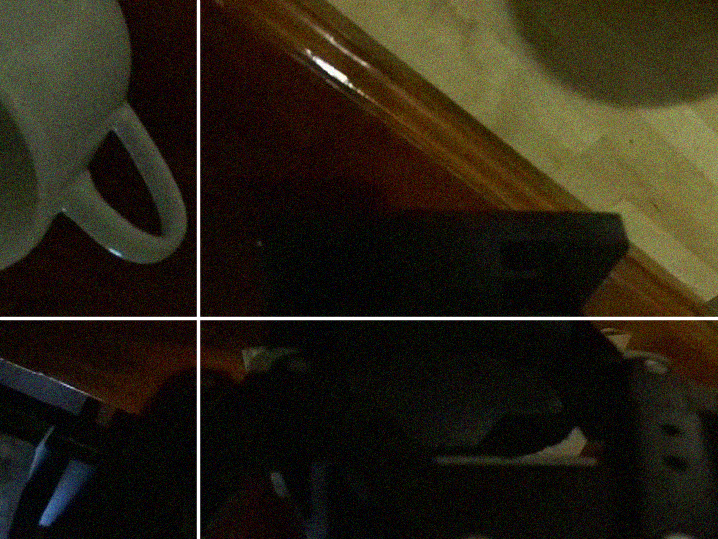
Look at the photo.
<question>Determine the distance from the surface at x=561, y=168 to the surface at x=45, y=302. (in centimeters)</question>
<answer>about 35.1 centimeters</answer>
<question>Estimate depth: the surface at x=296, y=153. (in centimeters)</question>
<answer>about 24.4 centimeters</answer>
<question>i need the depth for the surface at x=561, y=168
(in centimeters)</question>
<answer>about 43.2 centimeters</answer>
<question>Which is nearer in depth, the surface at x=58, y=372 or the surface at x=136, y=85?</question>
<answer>the surface at x=136, y=85</answer>
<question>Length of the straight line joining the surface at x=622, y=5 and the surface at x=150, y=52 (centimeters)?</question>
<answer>about 28.6 centimeters</answer>
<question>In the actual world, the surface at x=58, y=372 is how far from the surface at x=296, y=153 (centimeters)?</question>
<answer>about 20.5 centimeters</answer>
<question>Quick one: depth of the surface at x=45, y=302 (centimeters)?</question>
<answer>about 29.8 centimeters</answer>
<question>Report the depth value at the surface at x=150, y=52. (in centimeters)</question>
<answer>about 21.4 centimeters</answer>
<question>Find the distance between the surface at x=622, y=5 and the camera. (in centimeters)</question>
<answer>about 35.8 centimeters</answer>
